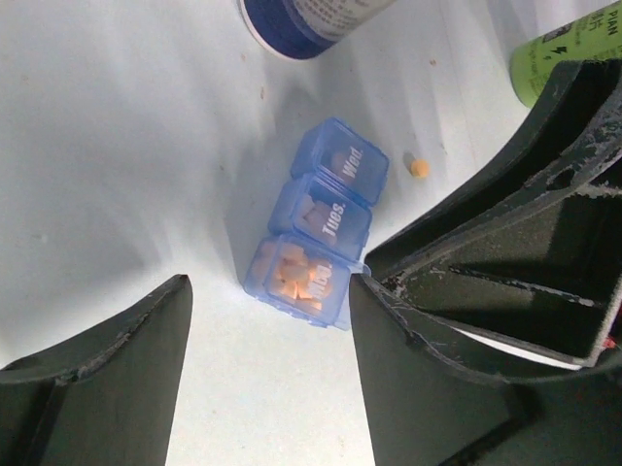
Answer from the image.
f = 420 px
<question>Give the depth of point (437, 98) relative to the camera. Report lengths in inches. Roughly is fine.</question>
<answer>I'd estimate 10 in.</answer>
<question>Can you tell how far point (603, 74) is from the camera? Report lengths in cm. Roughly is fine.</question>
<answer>16 cm.</answer>
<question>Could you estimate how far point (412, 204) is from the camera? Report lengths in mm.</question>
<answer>It's about 243 mm away.</answer>
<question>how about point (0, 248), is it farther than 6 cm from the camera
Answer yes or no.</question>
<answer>Yes</answer>
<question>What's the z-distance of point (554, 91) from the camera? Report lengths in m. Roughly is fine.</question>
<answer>I'd say 0.17 m.</answer>
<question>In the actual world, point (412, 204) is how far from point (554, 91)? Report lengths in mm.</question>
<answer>I get 90 mm.</answer>
